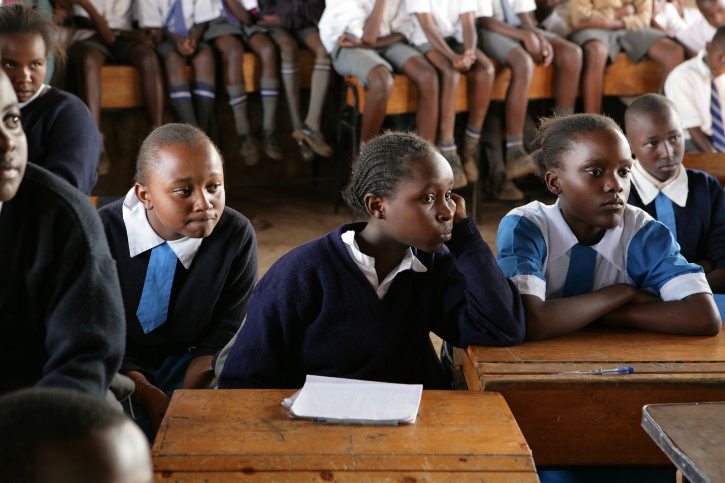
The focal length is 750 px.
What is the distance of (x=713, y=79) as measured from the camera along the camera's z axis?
152 inches

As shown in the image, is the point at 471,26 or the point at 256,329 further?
the point at 471,26

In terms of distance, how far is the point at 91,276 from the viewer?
3.41 feet

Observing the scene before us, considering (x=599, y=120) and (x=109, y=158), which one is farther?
(x=109, y=158)

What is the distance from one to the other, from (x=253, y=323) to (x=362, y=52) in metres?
2.76

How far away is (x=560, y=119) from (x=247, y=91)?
2846 mm

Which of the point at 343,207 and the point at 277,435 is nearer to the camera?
the point at 277,435

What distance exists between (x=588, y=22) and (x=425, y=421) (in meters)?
3.85

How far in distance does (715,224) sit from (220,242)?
147 centimetres

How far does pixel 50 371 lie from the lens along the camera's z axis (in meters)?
1.02

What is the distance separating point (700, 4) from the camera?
14.4 feet

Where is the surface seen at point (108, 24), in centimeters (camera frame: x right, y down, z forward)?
(-141, -121, 414)

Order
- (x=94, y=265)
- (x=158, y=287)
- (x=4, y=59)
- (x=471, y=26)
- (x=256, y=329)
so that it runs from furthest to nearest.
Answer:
(x=471, y=26), (x=4, y=59), (x=158, y=287), (x=256, y=329), (x=94, y=265)

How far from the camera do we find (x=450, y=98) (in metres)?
4.04

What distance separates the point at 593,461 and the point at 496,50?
10.4 feet

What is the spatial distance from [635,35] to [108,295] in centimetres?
408

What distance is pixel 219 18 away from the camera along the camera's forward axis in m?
4.36

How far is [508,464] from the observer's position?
3.48 ft

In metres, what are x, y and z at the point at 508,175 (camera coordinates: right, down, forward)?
(0.85, -0.38, 4.33)

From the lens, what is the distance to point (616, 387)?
137cm

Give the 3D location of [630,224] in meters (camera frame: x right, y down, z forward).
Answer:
(0.63, -0.04, 1.77)

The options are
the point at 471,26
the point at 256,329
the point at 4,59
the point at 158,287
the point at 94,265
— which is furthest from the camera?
the point at 471,26

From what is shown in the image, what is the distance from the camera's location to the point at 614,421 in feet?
4.62
